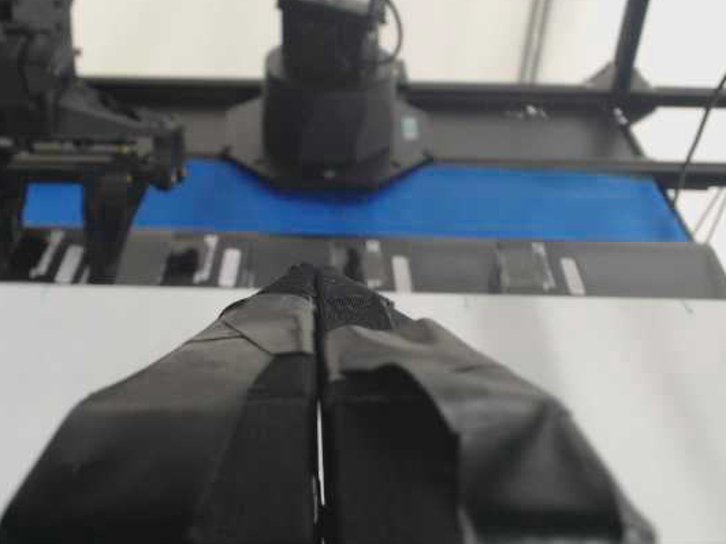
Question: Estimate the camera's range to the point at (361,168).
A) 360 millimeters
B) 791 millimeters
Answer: B) 791 millimeters

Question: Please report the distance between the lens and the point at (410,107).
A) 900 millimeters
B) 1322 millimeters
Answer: A) 900 millimeters

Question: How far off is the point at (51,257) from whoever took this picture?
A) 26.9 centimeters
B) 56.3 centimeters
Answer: B) 56.3 centimeters

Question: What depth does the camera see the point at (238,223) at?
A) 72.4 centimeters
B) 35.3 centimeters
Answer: A) 72.4 centimeters

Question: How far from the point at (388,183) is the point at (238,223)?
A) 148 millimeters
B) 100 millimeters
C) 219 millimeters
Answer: A) 148 millimeters

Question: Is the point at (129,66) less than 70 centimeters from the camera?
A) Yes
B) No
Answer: B) No

